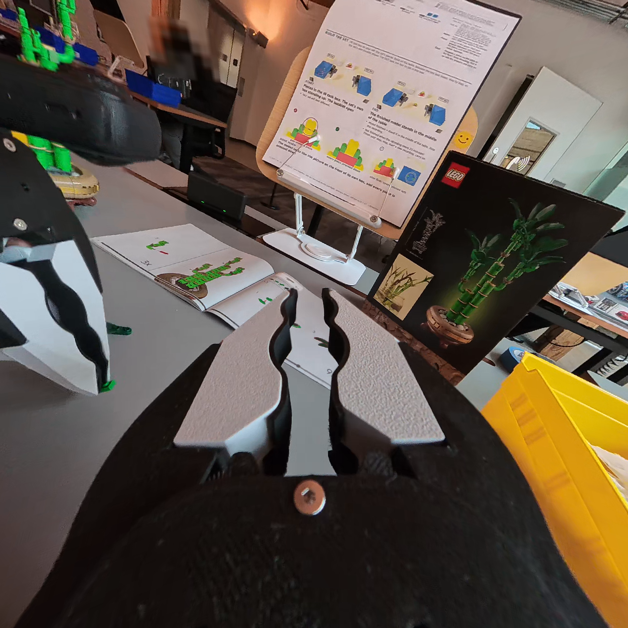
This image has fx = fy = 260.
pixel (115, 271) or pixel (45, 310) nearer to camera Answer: Pixel (45, 310).
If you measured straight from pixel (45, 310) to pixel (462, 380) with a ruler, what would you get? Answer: 47.5 cm.
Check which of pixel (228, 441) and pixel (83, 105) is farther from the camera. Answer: Pixel (83, 105).
